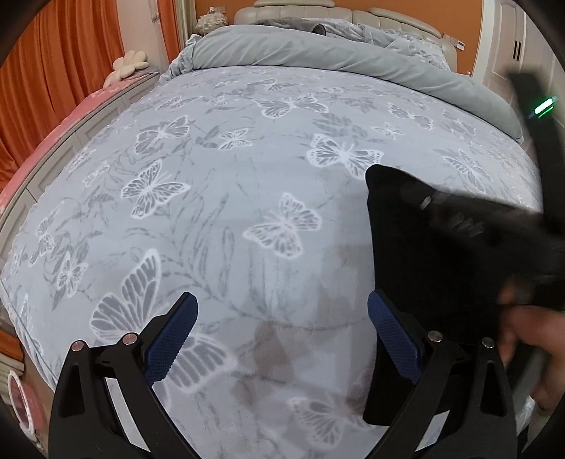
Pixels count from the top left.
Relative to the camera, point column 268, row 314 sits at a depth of 164 mm.
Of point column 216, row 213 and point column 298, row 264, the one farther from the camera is point column 216, row 213.
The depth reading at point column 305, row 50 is 654 mm.
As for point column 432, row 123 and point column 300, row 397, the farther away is point column 432, row 123.
